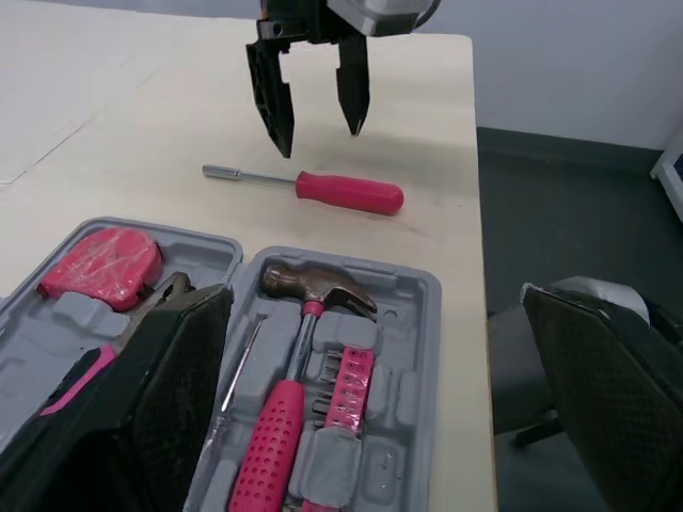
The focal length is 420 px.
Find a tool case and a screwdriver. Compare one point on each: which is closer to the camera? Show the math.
Tool case: at (46, 333), depth ≈ 23.7 cm
Screwdriver: at (370, 196), depth ≈ 32.7 cm
Depths: 23.7 < 32.7
Answer: tool case
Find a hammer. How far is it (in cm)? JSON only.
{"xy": [323, 288], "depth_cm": 25.1}
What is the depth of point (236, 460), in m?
0.191
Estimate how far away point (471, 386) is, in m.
0.231
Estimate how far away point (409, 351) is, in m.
0.232
